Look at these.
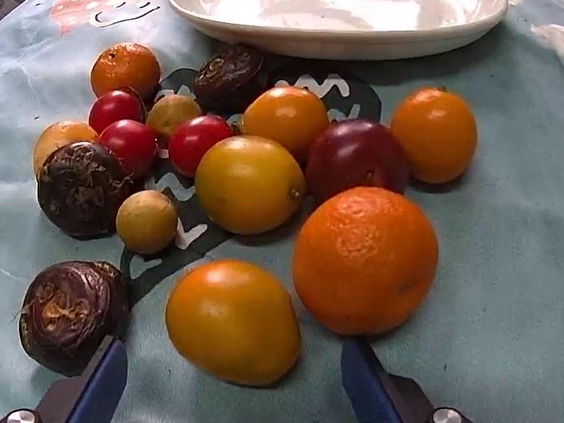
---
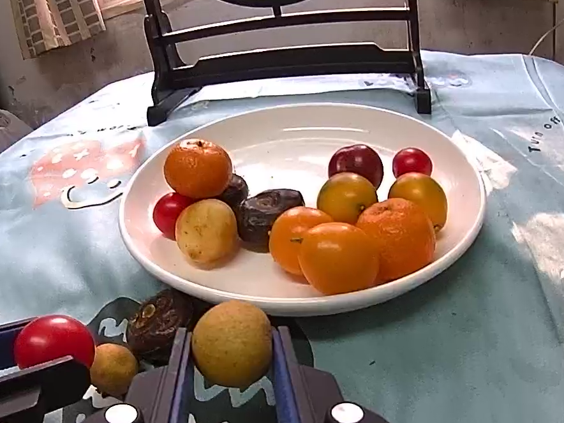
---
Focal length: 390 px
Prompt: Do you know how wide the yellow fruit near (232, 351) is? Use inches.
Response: 0.9 inches

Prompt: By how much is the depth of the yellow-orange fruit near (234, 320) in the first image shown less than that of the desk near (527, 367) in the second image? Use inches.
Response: 1.4 inches

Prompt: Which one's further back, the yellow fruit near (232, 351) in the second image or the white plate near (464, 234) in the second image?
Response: the white plate

